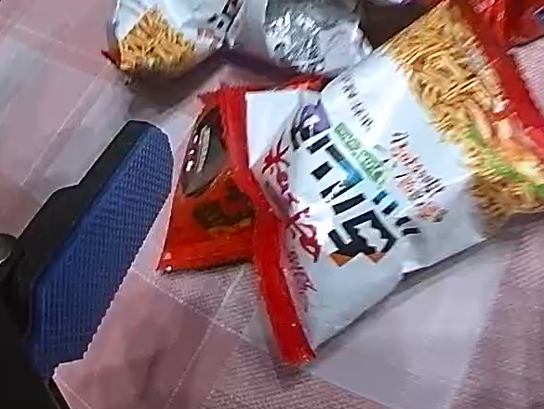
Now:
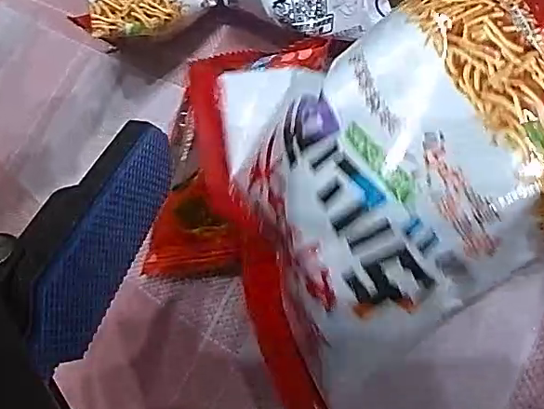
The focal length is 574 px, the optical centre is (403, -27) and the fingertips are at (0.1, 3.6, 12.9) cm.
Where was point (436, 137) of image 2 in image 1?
[402, 136]
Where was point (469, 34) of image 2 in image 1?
[430, 63]
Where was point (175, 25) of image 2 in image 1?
[187, 63]
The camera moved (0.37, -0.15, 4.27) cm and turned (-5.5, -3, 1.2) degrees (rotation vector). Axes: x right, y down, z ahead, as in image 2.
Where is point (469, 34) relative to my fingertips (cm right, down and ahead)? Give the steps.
In image 1: (430, 63)
Lens distortion: too large to triangulate
Depth by eye ≈ 12.0 cm
Right of the camera = (x − centre x) × depth / focal length = (469 − 403) × 12.0 / 574 = 1.4 cm
Down from the camera = (y − centre y) × depth / focal length = (34 − (-27)) × 12.0 / 574 = 1.3 cm
Offset = (right, down, depth) − fingertips = (1.4, 1.3, 12.0) − (0.1, 3.6, 12.9) = (1.3, -2.3, -0.9) cm
Is that point where the fingertips would close? no
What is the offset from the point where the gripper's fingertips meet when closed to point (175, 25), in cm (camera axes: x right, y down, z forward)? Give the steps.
In image 1: (187, 63)
Lens distortion: large, but it has little effect on this depth
Corrected for the turn = (187, 63) rotated by (5.5, 3, -1.2) degrees = (224, 10)
Parallax in x = 224 − 175 = 49 px
Pixels from centre = 224 − 403 = -179 px
Depth = (focal length × move right − pixels from centre × move ahead) / parallax = (574 × 0.37 − (-179) × 4.27) / 49 = (212.38 − (-764.33)) / 49 = 976.71 / 49 = 19.9 cm
Right of the camera ≈ -8.4 cm
Down from the camera ≈ 1.9 cm
Offset = (right, down, depth) − fingertips = (-8.4, 1.9, 19.9) − (0.1, 3.6, 12.9) = (-8.5, -1.7, 7.0) cm
Is that point where the fingertips would close? no
